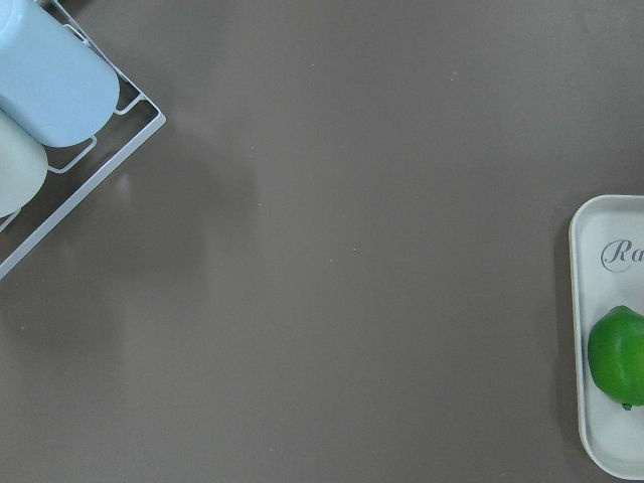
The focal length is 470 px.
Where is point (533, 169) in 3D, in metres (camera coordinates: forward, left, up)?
(0.403, -0.182, 0.064)

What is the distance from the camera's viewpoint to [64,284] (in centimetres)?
39.6

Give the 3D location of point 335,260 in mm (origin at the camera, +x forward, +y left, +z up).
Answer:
(394, -11, -13)

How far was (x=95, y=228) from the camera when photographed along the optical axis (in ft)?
1.326

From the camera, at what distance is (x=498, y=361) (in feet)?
1.234

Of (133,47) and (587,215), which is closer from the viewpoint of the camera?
(587,215)

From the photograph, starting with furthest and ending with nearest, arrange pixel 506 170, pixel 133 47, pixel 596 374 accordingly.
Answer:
pixel 133 47 > pixel 506 170 > pixel 596 374

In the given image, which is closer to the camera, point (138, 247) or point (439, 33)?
point (138, 247)

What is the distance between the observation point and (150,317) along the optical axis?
1.278 ft

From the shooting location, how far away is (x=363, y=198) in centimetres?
40.2

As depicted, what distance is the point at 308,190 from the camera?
405 millimetres

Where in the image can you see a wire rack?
(109, 159)

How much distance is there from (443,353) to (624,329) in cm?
13.1

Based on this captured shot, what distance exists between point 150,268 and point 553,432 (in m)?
0.352

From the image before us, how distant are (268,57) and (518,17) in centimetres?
23.3

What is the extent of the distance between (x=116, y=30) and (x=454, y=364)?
42.5cm

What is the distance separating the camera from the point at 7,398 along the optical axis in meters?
0.381

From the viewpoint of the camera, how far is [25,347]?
38.8cm
